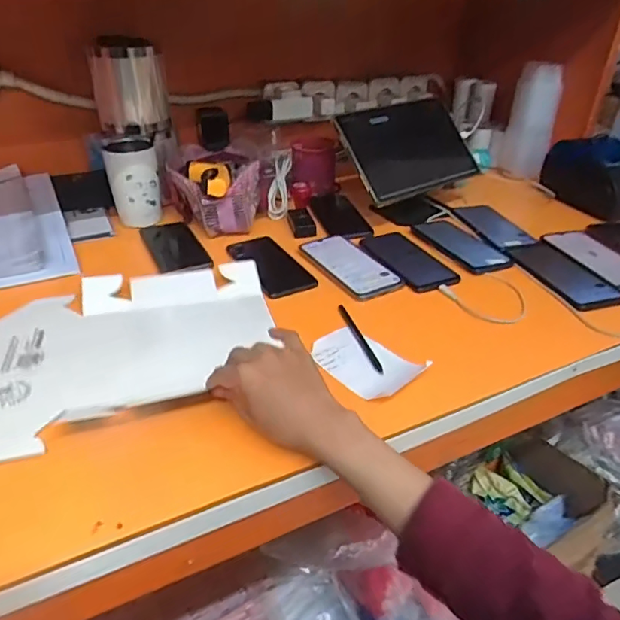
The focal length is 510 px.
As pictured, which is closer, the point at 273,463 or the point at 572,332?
the point at 273,463

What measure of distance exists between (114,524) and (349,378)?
0.259 m

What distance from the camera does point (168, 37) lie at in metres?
1.055

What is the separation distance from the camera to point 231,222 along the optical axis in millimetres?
801

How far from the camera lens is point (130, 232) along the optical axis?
2.726 feet

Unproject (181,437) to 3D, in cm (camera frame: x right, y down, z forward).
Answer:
(-11.1, 11.1, 44.5)

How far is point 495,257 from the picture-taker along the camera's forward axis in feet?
2.395

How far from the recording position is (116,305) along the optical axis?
64.5cm

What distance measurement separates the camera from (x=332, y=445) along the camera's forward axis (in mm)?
402

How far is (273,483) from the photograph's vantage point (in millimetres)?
409

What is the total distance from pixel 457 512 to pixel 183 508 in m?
0.205

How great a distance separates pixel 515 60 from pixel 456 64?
0.468 feet

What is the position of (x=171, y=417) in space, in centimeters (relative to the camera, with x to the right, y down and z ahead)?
(-12.6, 9.7, 46.5)

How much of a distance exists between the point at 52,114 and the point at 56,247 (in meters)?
0.282

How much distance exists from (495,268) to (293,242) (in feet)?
0.974

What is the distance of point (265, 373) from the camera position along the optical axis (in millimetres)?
427

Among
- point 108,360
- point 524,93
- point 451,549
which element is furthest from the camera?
point 524,93

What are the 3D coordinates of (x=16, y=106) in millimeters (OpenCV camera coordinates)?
(-486, -336, 846)

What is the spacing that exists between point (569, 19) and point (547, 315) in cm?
65.7

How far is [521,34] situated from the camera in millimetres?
1025

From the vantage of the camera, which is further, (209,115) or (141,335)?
(209,115)

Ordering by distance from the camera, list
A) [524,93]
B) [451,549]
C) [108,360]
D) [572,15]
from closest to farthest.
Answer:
[451,549], [108,360], [572,15], [524,93]

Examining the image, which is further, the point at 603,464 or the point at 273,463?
the point at 603,464
